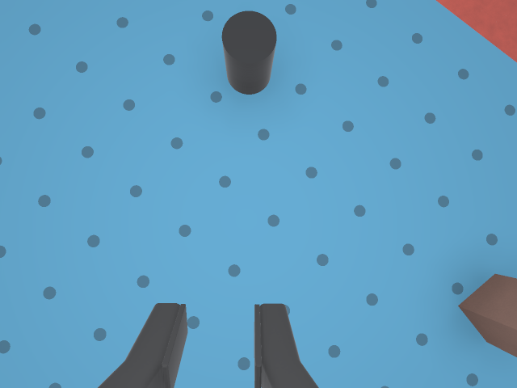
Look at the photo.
<question>If the gripper moves 4 centimeters in the direction it points, is it still short of the cylinder, or not?
[a] No
[b] Yes</question>
<answer>b</answer>
<question>How far left or right, up or down, and forward or back must the fingertips move to reach the surface at x=172, y=27?
[a] 4.6 centimeters right; 11.7 centimeters up; 16.3 centimeters forward
[b] 4.6 centimeters left; 11.7 centimeters down; 16.3 centimeters forward
[c] 4.6 centimeters right; 11.7 centimeters down; 16.3 centimeters forward
[d] 4.6 centimeters left; 11.7 centimeters up; 16.3 centimeters forward</question>
<answer>d</answer>
<question>Suppose you drive the end effector forward by 7 centimeters. Would you still come up short of the surface at x=384, y=237?
[a] Yes
[b] No</question>
<answer>a</answer>
<question>How far is the surface at x=321, y=135 from the fingertips, broken down into sideways, up-down and forward-back?
[a] 6.2 centimeters right; 4.4 centimeters up; 13.0 centimeters forward
[b] 6.2 centimeters left; 4.4 centimeters up; 13.0 centimeters forward
[c] 6.2 centimeters left; 4.4 centimeters down; 13.0 centimeters forward
[d] 6.2 centimeters right; 4.4 centimeters down; 13.0 centimeters forward</question>
<answer>a</answer>
<question>You're looking through the wrist camera. How would you move to aim straight at the cylinder?
[a] 1.1 centimeters right; 9.7 centimeters up
[b] 1.1 centimeters right; 9.7 centimeters down</question>
<answer>a</answer>
<question>does the tool need to go right to center on the surface at x=384, y=237
[a] No
[b] Yes</question>
<answer>b</answer>
